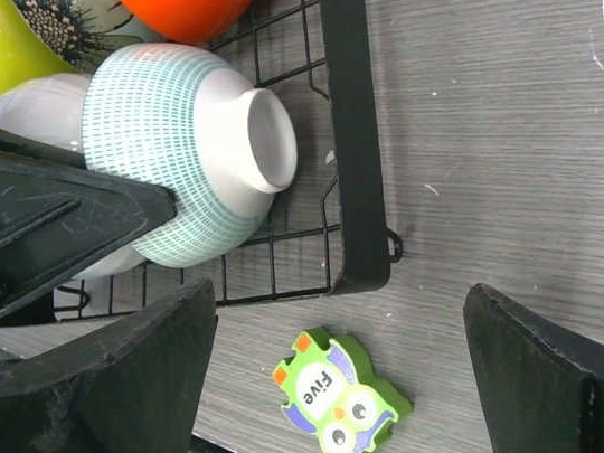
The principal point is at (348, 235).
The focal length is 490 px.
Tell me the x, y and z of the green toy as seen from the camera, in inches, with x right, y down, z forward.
(-0.1, 3.4, 9.8)
